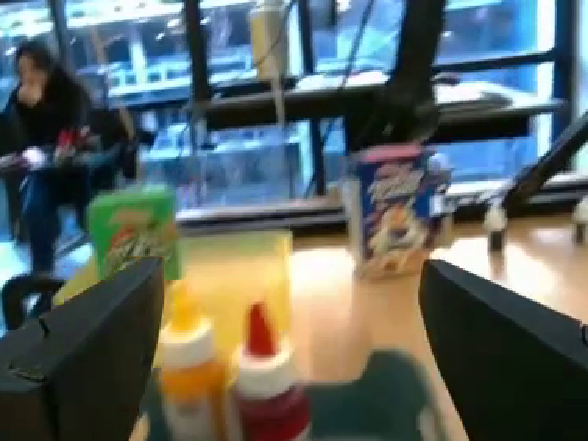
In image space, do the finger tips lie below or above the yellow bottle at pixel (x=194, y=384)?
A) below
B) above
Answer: B
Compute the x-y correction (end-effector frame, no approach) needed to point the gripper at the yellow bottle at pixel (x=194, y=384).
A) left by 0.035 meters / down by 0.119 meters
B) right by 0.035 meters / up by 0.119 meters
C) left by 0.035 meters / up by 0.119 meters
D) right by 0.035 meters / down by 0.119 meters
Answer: A
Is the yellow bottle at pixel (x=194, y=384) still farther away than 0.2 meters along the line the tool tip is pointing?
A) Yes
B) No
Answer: B
